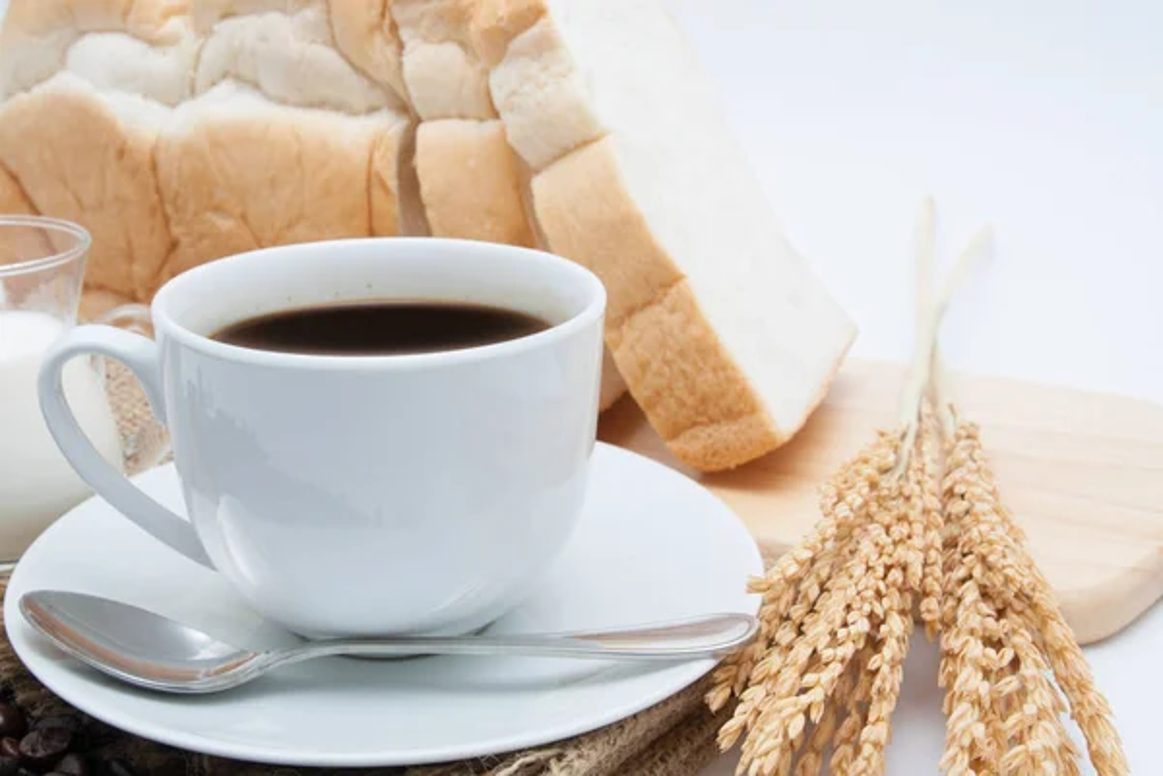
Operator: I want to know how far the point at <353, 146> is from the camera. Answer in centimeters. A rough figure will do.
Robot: approximately 56 cm
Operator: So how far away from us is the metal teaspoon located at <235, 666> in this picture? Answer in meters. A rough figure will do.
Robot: approximately 0.37 m
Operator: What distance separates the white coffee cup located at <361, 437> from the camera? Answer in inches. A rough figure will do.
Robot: approximately 14 in
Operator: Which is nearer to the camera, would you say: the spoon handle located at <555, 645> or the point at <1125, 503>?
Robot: the spoon handle located at <555, 645>
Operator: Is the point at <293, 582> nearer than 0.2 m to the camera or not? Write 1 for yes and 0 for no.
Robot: 0
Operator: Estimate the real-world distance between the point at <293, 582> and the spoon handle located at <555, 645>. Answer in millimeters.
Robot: approximately 51 mm
